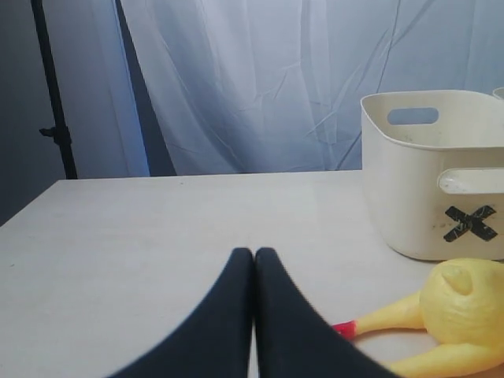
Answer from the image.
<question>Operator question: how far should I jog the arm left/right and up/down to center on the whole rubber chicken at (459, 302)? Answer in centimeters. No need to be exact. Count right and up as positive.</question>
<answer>(+16, -13)</answer>
